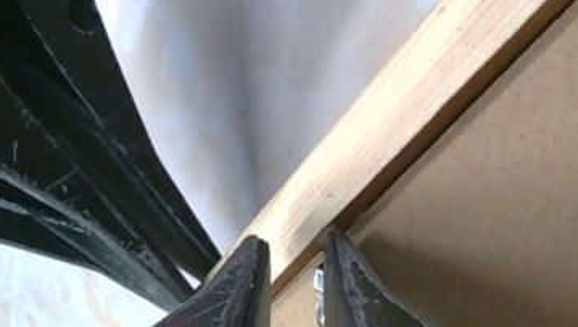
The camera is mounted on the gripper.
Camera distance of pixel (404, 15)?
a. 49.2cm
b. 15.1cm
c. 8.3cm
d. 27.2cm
b. 15.1cm

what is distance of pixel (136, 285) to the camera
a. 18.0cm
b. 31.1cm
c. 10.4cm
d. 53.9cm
a. 18.0cm

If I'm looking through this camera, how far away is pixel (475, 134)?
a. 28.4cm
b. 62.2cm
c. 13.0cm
c. 13.0cm

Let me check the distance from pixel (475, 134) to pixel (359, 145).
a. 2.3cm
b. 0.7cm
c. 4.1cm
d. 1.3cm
a. 2.3cm

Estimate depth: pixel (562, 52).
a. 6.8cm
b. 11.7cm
b. 11.7cm

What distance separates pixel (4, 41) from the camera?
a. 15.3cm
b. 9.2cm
a. 15.3cm

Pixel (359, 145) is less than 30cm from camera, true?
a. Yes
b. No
a. Yes

